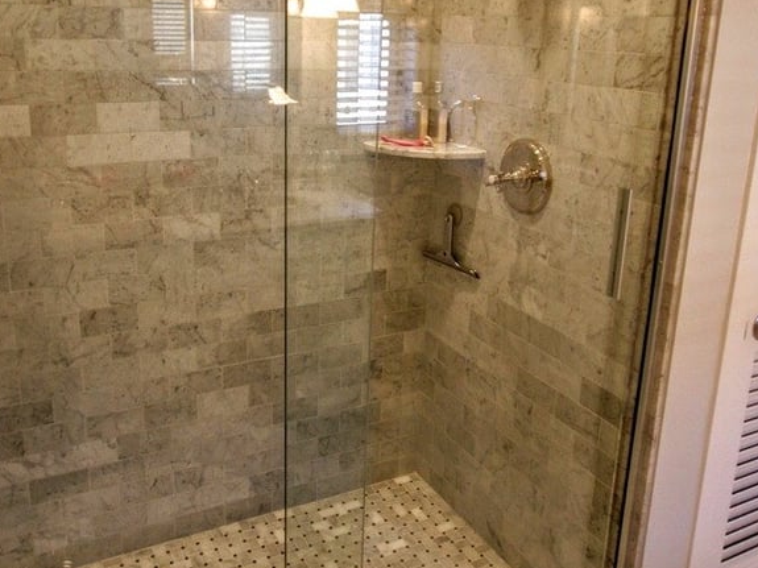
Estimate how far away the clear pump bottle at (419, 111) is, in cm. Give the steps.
Opposite edges: (420, 80), (420, 143)
True size ≈ 20.0 cm
Size in pixels = 143 − 80 = 63 px
Focal length ≈ 690 px
Depth = focal length × true size / size in pixels = 690 × 20.0 / 63 = 219.0 cm
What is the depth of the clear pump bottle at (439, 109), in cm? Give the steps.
Opposite edges: (441, 81), (439, 145)
True size ≈ 20.5 cm
Size in pixels = √((441 − 439)² + (145 − 81)²) = 64 px
Depth = focal length × true size / size in pixels = 690 × 20.5 / 64 = 221.0 cm
